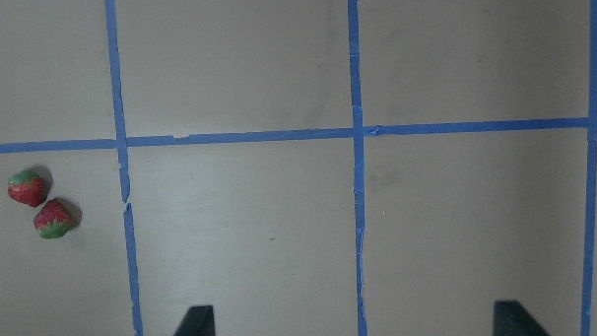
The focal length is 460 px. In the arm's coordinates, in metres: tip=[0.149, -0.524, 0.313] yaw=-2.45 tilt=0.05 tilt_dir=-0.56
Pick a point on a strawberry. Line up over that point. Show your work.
Strawberry: pixel (25, 189)
Going straight down, the gripper lands at: (337, 189)
Error right in the image ≈ -0.310 m
Error up in the image ≈ 0.010 m
Image right, in the arm's axes = (cos(yaw), sin(yaw)) = (cos(-2.45), sin(-2.45)) = (-0.770, -0.638)
Image up, in the arm's axes = (-sin(yaw), cos(yaw)) = (0.638, -0.770)
Move = error right * image right + error up * image up = -0.310 * (-0.770, -0.638) + 0.010 * (0.638, -0.770) = (0.245, 0.190) m
Goal = tip + move = (0.149, -0.524) + (0.245, 0.190) = (0.394, -0.334) m
Distance to move = sqrt(0.245^2 + 0.190^2) = 0.310 m
Lined up to begin with (within 0.02 m)? 0.310 >= 0.02, so no
